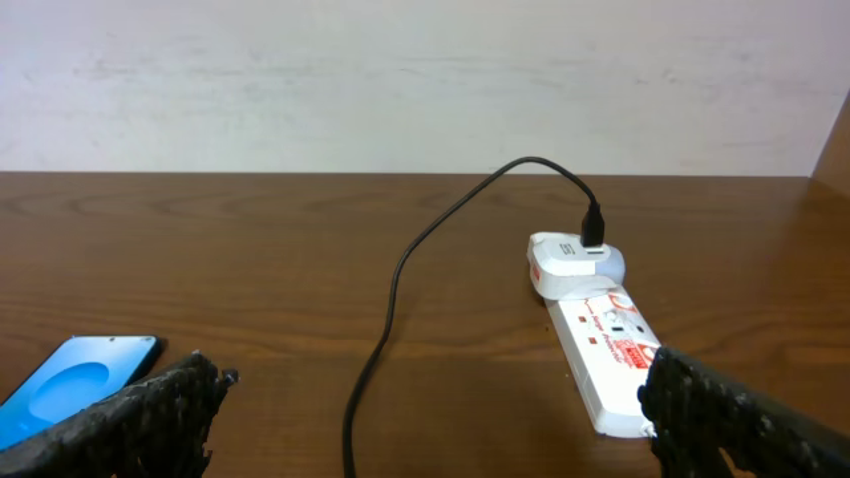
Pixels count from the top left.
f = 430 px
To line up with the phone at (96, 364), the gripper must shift left.
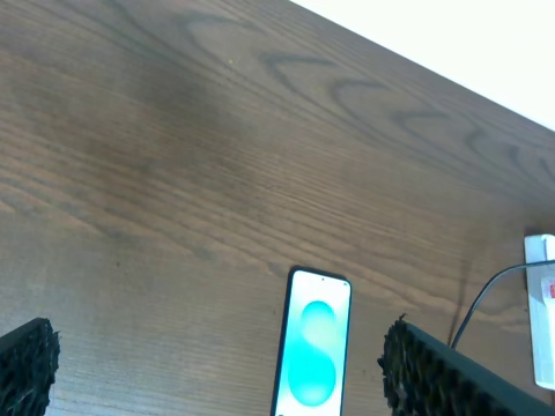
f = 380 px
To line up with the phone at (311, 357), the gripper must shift right.
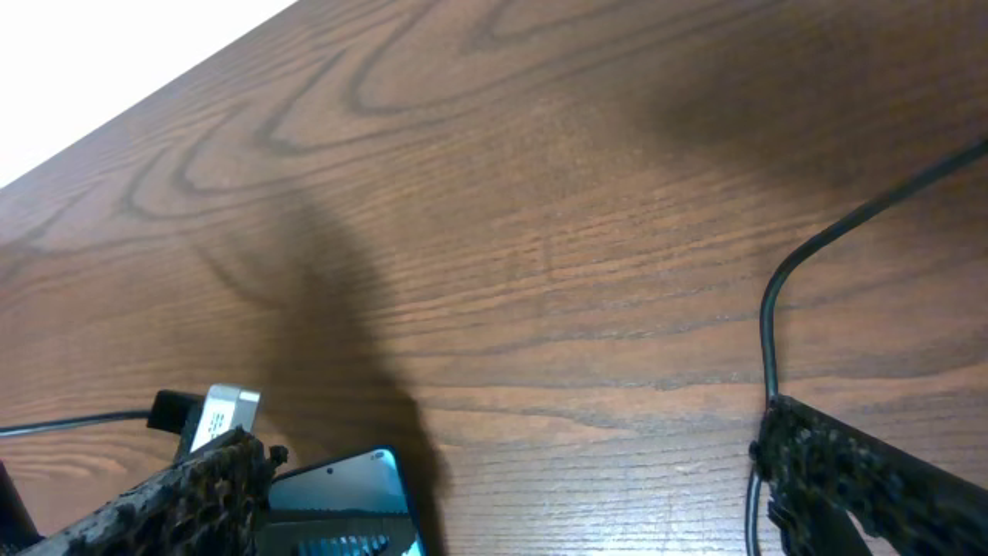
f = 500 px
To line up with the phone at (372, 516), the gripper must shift left.
